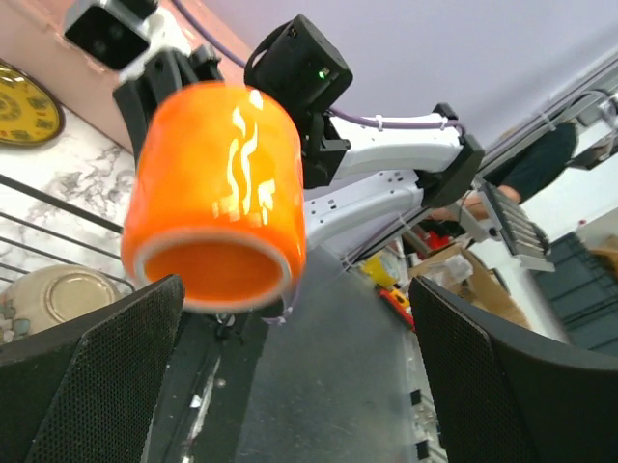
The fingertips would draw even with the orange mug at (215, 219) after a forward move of 0.018 m.
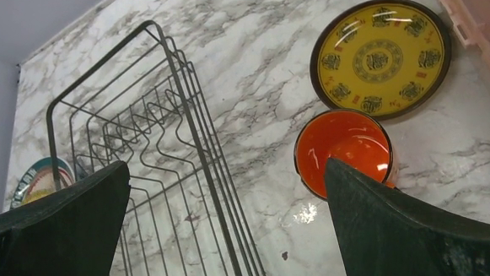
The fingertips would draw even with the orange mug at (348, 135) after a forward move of 0.119 m.
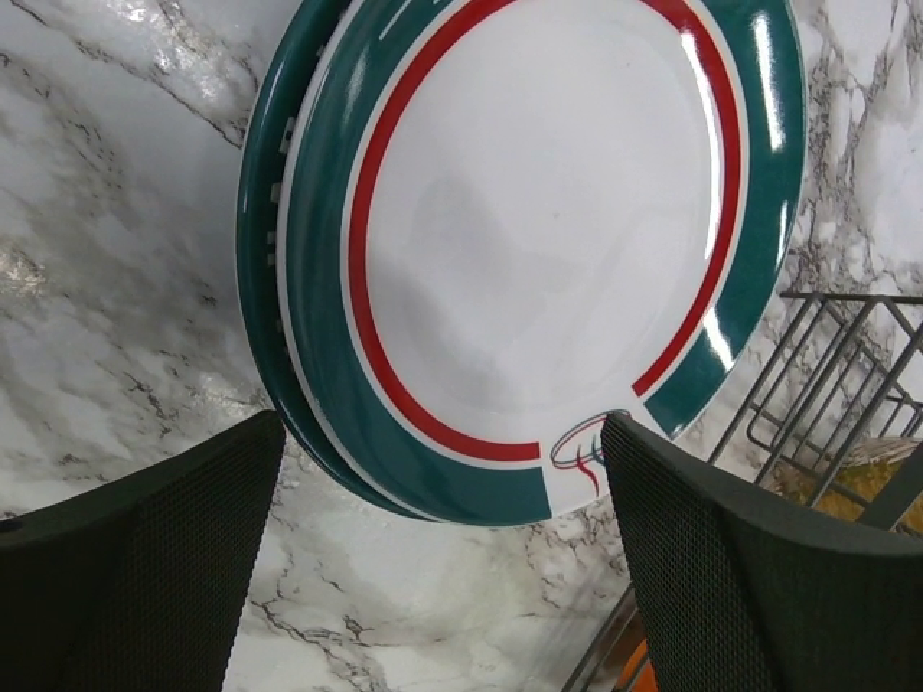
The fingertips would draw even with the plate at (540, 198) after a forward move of 0.071 m.
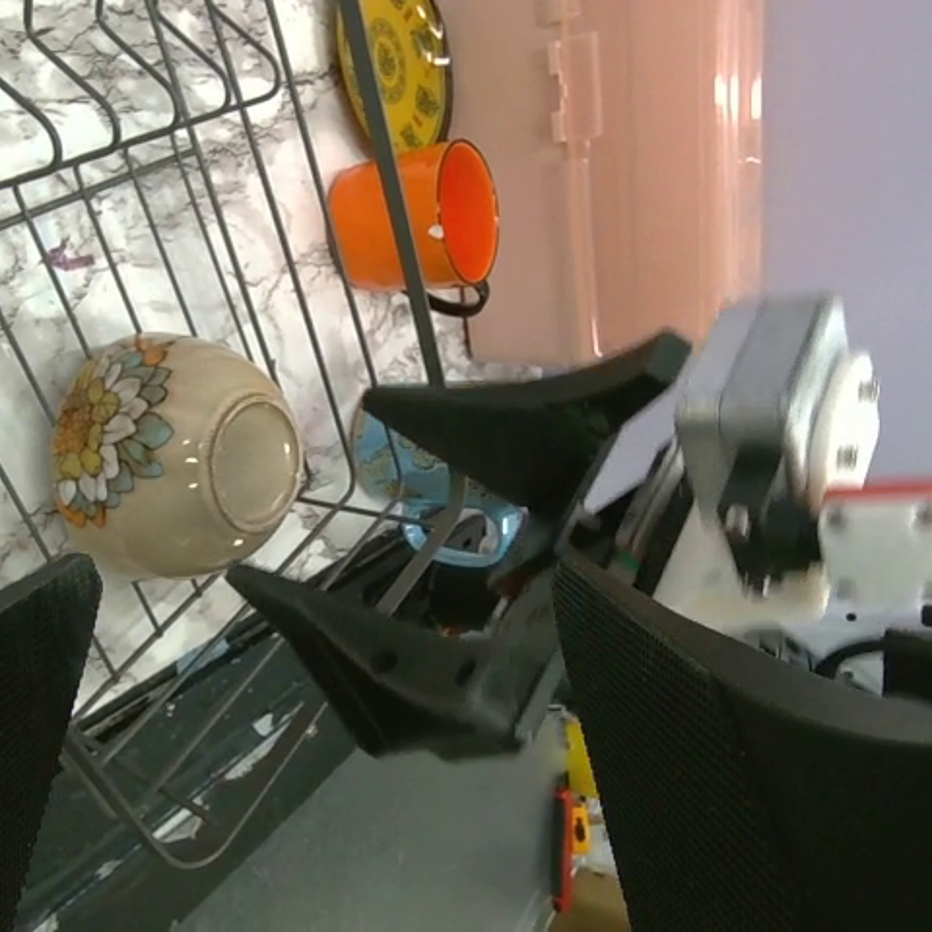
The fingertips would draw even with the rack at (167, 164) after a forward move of 0.284 m.
